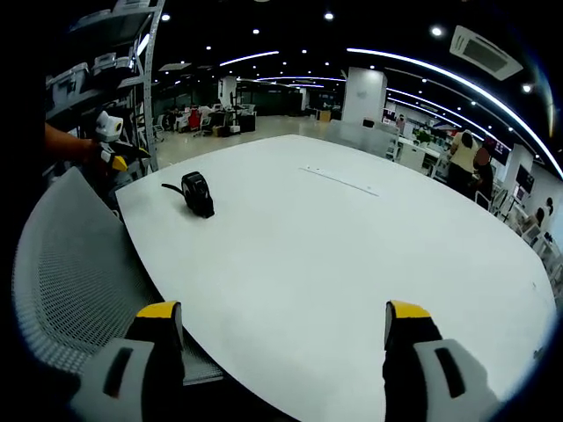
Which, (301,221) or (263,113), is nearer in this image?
(301,221)

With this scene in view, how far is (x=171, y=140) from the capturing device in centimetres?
419.0

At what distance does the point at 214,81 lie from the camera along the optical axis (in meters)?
4.926

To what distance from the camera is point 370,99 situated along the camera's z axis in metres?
4.141

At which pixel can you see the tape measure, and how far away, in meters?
(198, 192), 0.369 meters

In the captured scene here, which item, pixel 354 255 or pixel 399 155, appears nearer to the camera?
pixel 354 255

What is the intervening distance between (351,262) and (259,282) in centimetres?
16.4

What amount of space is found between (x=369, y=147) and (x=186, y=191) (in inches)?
44.31

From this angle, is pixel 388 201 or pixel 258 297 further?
pixel 388 201

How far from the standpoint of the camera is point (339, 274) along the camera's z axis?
0.941ft

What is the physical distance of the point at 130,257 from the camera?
0.277 m

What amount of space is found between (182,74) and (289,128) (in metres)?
4.468

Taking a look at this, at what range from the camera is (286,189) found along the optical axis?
1.708 ft

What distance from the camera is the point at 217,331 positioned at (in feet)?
0.636

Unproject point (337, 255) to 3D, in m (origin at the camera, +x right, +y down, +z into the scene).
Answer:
(0.096, 0.068, 0.323)

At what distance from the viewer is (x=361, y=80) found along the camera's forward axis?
398.6 centimetres

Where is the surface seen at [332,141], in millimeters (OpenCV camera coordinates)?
(356, -552, 1244)

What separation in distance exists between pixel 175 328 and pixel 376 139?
51.38 inches
